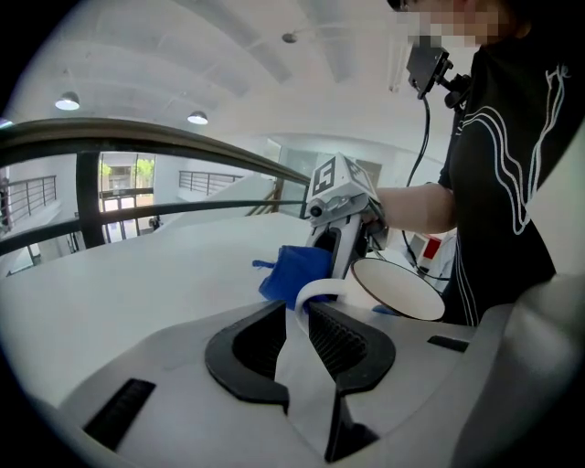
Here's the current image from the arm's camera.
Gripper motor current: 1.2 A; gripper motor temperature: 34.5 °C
So how far away from us is the blue cloth @ (x=292, y=271) in this picture?
Approx. 12cm.
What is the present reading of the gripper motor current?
It is 1.2 A.
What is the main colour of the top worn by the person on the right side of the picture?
The person's top is mainly black.
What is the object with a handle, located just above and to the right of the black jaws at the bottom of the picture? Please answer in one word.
Mug
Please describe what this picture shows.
A wide-angle gripper camera view shows a white mug near the gripper's black jaws, while a person in a black top holds another gripper device beside a blue cloth over a white surface, with a railing and a bright interior in the background.
Along the viewing direction, how far away is the spot at pixel (x=254, y=117)?
Approx. 312cm.
From this vantage point, how far off is the spot at pixel (x=304, y=132)?
Approx. 283cm.
